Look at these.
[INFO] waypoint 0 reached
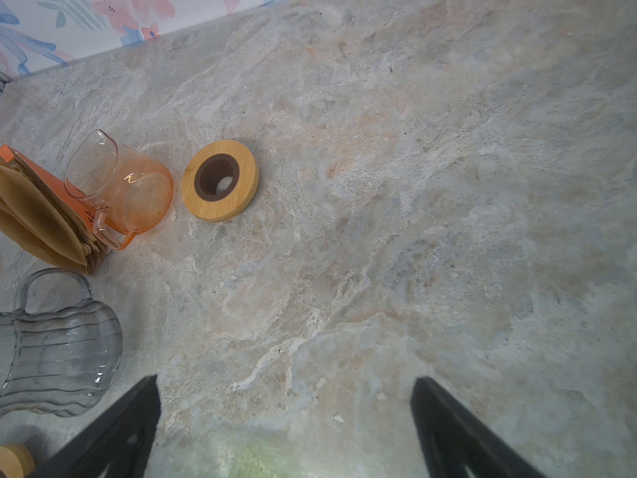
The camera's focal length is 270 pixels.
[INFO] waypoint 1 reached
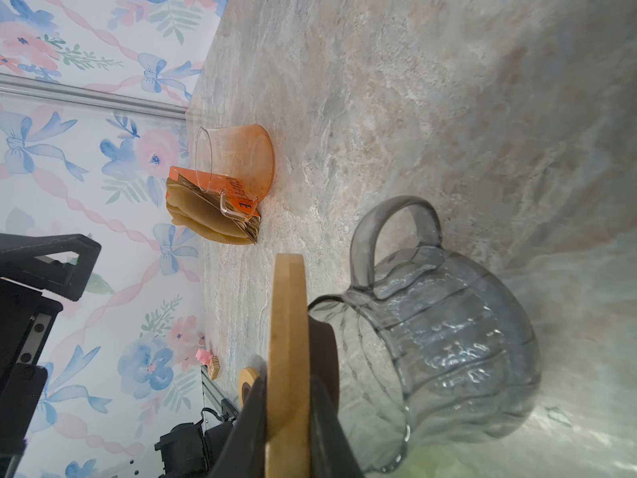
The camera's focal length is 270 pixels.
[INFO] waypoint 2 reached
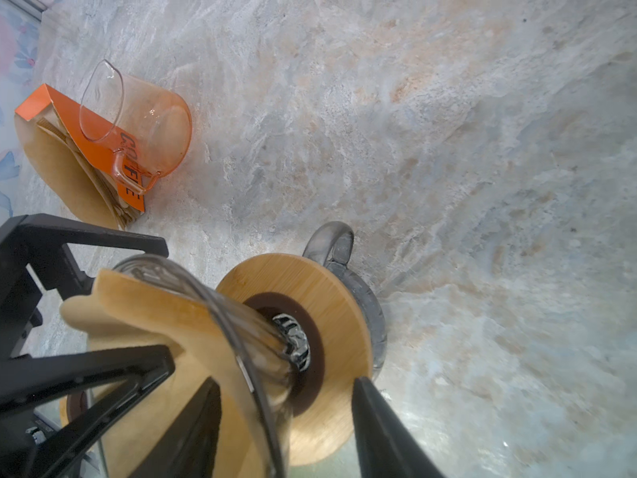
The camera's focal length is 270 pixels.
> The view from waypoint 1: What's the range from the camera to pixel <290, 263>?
0.107 m
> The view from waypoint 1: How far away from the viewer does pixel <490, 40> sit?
0.166 m
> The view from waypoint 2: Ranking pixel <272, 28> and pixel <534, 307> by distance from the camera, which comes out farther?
pixel <272, 28>
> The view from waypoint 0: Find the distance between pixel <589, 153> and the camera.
0.280 m
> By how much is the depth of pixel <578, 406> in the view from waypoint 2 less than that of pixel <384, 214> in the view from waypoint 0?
0.106 m
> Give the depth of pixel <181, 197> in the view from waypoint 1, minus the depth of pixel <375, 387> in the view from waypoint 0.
0.114 m
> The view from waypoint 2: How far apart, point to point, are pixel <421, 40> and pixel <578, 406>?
0.270 m
